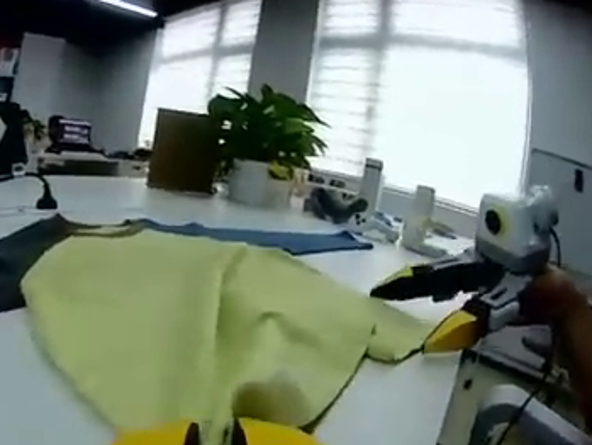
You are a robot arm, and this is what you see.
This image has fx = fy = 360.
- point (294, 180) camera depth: 107.5 cm
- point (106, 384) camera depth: 13.7 cm
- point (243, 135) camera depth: 102.0 cm
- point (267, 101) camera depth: 104.8 cm
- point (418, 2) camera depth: 229.2 cm
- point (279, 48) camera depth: 294.0 cm
